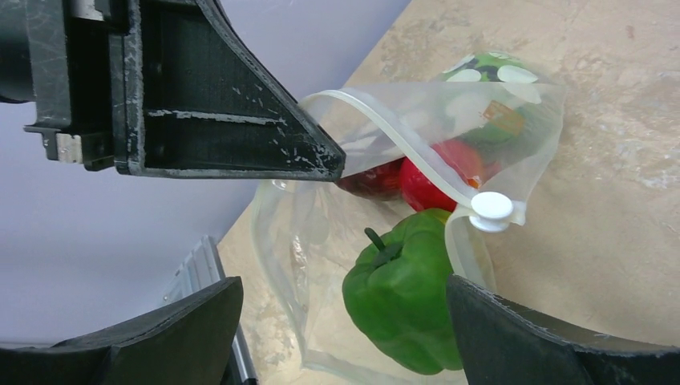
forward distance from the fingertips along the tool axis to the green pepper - 2.5 centimeters.
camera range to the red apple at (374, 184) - 33.2 centimeters.
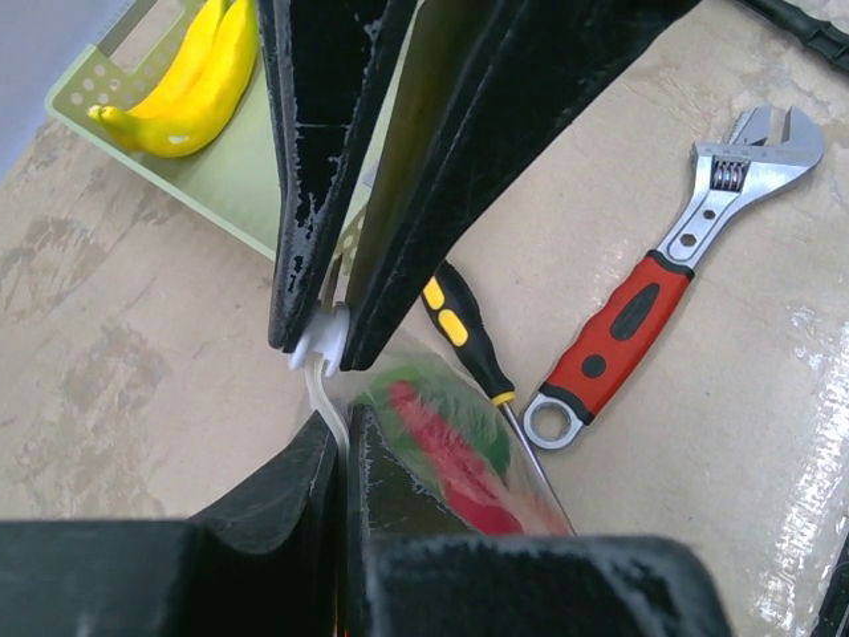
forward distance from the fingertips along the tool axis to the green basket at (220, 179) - 31.5 centimeters.
